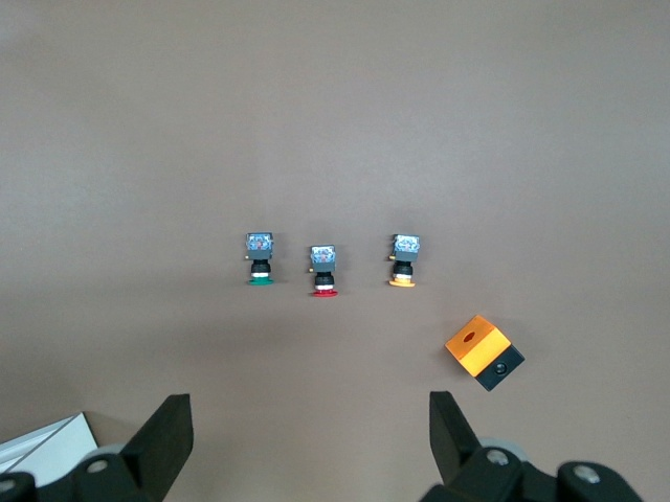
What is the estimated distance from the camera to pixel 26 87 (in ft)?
1.932

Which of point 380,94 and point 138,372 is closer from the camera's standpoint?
point 380,94

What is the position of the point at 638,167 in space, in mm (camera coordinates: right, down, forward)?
(463, -131, 618)

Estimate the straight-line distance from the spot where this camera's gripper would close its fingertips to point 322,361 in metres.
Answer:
0.492

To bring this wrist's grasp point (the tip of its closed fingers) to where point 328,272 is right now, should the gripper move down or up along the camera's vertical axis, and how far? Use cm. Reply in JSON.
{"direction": "up", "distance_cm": 3.0}

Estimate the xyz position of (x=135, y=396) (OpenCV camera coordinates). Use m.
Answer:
(-0.322, 0.231, 0.642)

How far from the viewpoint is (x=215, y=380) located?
64.2 centimetres

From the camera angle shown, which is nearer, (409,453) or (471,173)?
(471,173)

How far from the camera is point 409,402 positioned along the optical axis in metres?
0.653

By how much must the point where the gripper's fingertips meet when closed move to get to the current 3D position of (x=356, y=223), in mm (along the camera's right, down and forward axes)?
(40, -105, 456)

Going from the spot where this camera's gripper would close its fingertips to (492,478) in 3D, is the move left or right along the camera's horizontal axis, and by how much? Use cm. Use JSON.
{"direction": "right", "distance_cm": 4.8}

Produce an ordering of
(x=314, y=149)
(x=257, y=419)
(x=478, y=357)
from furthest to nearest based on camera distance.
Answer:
(x=257, y=419), (x=314, y=149), (x=478, y=357)

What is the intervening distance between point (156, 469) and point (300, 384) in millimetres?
545

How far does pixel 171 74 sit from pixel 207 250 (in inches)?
10.40

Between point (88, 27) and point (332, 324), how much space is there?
56.7 cm

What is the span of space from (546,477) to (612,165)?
0.660 meters

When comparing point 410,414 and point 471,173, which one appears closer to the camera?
point 471,173

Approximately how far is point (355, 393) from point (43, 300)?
1.670 feet

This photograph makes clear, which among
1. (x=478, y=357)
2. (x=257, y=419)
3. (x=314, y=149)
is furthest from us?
(x=257, y=419)

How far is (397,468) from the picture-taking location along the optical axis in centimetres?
66.6

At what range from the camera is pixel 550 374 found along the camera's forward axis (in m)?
0.651

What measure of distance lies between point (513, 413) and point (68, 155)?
2.640 feet

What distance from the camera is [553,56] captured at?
1.961 ft

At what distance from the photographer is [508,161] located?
61.3 cm

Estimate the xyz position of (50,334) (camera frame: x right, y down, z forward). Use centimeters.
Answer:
(-44.9, 12.8, 62.8)

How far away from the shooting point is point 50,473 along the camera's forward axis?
1.773ft

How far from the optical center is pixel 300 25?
586 mm
